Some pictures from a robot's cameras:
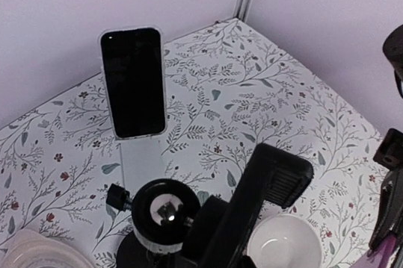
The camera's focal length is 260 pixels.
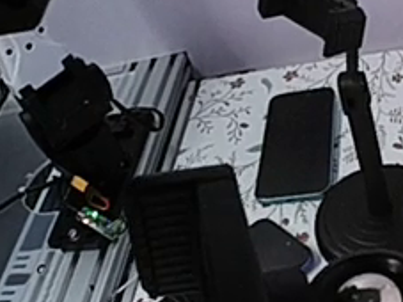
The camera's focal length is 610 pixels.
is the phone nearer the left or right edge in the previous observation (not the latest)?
left
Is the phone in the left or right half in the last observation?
right
